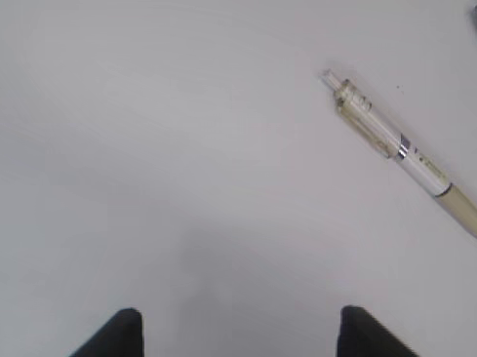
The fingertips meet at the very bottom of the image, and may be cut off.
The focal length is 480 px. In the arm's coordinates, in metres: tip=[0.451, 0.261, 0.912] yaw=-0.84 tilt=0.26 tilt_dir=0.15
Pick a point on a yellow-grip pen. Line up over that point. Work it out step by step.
Yellow-grip pen: pixel (413, 162)
Going straight down, the gripper lands at: (199, 230)
Error right in the picture ≈ 0.120 m
Error up in the picture ≈ 0.038 m
Picture right, in the arm's axes = (cos(yaw), sin(yaw)) = (cos(-0.84), sin(-0.84)) = (0.667, -0.745)
Picture up, in the arm's axes = (-sin(yaw), cos(yaw)) = (0.745, 0.667)
Move = error right · picture right + error up · picture up = 0.120 · (0.667, -0.745) + 0.038 · (0.745, 0.667) = (0.108, -0.064) m
Goal = tip + move = (0.451, 0.261) + (0.108, -0.064) = (0.559, 0.197) m
Length of the move = √(0.108² + (-0.064)²) = 0.126 m
Already lined up (within 0.02 m)? 0.126 ≥ 0.02, so no
